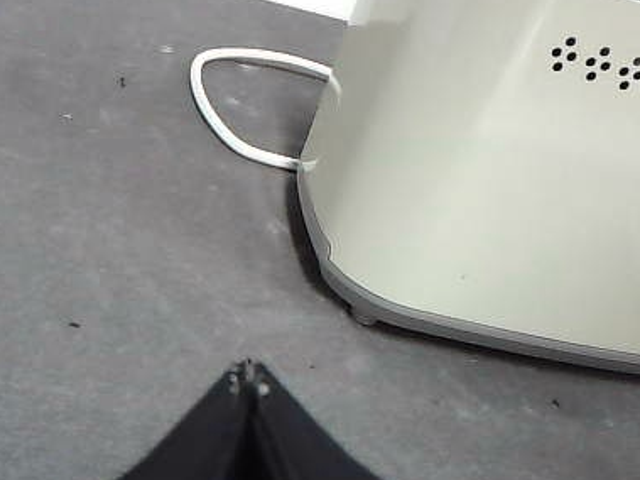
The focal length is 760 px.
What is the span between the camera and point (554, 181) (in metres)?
0.312

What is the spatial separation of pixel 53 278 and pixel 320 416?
4.99 inches

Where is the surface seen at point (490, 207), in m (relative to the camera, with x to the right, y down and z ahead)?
(0.068, -0.013, 0.317)

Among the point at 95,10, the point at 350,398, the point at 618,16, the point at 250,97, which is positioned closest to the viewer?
the point at 618,16

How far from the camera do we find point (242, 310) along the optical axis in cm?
34.4

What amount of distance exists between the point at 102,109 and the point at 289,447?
0.395 m

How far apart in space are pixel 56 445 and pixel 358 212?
6.28 inches

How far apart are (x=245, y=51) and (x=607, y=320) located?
0.352 metres

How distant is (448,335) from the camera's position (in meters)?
0.358

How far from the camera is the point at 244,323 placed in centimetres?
33.7

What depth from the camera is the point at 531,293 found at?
343mm

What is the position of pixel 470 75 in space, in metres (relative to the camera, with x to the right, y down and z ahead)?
(0.055, -0.061, 0.291)

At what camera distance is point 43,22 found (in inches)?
21.13

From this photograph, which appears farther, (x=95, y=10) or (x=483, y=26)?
(x=95, y=10)

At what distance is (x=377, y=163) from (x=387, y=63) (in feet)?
0.135

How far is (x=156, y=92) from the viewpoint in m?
0.501

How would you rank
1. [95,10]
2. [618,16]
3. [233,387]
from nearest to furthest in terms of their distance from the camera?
[233,387]
[618,16]
[95,10]

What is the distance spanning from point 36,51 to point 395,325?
0.304m

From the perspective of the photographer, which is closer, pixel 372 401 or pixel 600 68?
pixel 600 68

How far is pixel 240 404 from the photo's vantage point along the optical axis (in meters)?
0.112

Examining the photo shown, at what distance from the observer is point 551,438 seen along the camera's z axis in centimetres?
34.1

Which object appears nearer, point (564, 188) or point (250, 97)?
point (564, 188)

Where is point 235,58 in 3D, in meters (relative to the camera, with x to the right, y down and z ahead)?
(-0.066, -0.142, 0.594)
